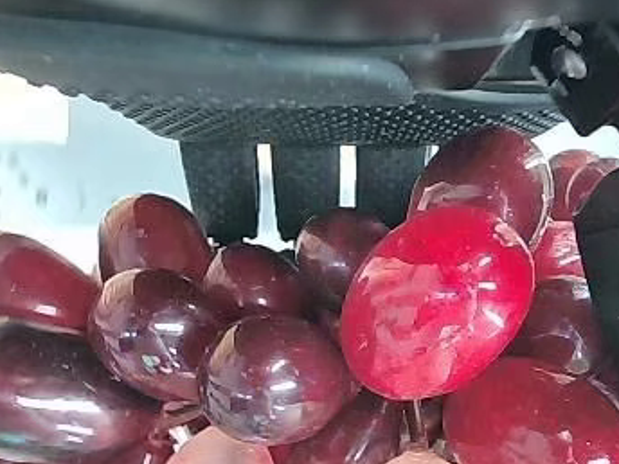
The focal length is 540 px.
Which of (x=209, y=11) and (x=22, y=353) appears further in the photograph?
(x=22, y=353)

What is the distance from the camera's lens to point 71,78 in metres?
0.060

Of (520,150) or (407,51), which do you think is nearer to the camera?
(407,51)

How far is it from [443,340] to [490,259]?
11mm

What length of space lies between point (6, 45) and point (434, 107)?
51 millimetres

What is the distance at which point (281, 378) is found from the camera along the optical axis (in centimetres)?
7.0

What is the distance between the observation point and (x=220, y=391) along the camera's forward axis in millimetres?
70

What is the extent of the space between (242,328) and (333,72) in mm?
36

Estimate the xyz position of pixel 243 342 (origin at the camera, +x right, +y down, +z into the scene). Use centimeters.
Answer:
(-0.9, 1.5, 7.2)

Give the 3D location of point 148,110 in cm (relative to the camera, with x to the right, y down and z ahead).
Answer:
(-2.1, -1.6, 7.8)

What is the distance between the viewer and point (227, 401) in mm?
69

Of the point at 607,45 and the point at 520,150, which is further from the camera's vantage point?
the point at 520,150

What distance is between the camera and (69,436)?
0.255ft

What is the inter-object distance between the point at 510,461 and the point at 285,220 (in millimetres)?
72

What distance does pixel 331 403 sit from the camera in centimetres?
7.5

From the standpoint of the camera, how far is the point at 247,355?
0.231 ft

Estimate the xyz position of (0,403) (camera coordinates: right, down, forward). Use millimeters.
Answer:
(-41, 23, 74)

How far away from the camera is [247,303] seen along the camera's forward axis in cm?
8.6

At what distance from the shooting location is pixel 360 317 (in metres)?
0.068

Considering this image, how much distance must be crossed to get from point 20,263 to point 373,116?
0.193ft
